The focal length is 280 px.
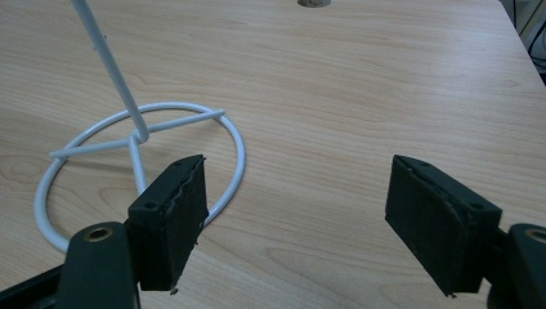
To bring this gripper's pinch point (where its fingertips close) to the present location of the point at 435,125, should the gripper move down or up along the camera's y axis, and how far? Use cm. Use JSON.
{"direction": "up", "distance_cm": 2.8}

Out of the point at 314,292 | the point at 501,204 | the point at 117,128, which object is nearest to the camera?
the point at 314,292

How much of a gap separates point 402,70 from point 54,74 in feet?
1.156

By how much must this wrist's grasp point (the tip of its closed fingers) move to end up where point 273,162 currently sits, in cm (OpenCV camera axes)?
(-0.8, -0.1, 8.0)

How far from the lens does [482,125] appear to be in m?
0.211

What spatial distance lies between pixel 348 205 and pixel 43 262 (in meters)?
0.171

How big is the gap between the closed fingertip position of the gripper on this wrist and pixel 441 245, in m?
0.056

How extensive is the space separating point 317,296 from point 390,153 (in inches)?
4.34

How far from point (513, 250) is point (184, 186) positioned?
0.264 ft

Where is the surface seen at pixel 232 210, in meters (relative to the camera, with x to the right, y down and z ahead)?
(-0.024, 0.034, 0.167)

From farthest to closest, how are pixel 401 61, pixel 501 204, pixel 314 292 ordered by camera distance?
pixel 401 61 → pixel 501 204 → pixel 314 292

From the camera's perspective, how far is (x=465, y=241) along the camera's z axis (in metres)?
0.066

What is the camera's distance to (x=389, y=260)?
14.3cm

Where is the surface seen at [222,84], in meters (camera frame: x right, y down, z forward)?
(-0.047, -0.066, 0.262)

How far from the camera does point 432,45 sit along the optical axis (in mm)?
301

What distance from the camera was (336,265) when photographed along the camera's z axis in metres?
0.142

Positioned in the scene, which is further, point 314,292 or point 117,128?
point 117,128

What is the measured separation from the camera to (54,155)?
0.195 m

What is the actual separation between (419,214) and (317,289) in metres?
0.074

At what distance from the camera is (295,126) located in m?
0.217

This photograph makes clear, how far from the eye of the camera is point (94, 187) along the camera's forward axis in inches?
7.18

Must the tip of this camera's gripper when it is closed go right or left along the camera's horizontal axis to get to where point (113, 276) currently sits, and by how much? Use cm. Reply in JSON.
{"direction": "left", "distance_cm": 3.8}

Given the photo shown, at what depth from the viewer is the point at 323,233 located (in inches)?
6.09

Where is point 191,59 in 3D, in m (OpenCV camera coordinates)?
(-0.087, -0.101, 0.298)

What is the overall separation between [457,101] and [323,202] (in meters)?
0.158

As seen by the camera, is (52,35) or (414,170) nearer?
(414,170)

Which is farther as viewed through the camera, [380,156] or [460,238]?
[380,156]
